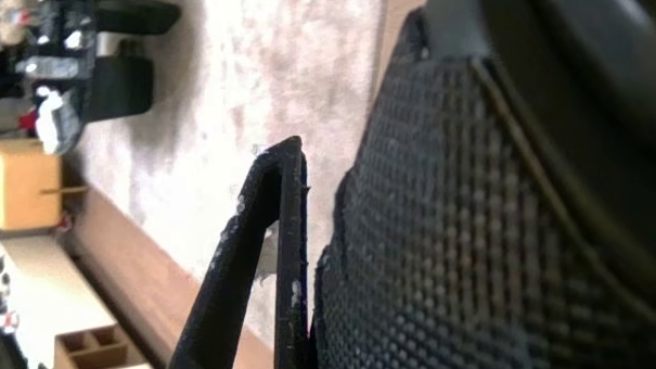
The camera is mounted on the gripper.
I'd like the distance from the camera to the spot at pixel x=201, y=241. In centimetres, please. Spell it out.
Two hundred seventy-six centimetres.

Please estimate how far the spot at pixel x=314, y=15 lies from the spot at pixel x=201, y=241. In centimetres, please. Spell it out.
One hundred eight centimetres.

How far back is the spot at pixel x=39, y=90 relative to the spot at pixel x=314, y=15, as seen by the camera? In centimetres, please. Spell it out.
Fifty-three centimetres.

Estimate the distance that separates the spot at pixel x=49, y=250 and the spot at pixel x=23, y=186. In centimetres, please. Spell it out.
Fifty-two centimetres.

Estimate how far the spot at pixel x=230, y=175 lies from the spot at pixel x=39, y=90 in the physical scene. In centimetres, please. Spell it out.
Eighty-three centimetres.

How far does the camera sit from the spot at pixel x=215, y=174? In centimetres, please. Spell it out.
Two hundred sixty-eight centimetres.

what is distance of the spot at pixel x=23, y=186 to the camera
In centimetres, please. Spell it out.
Three hundred sixty centimetres.

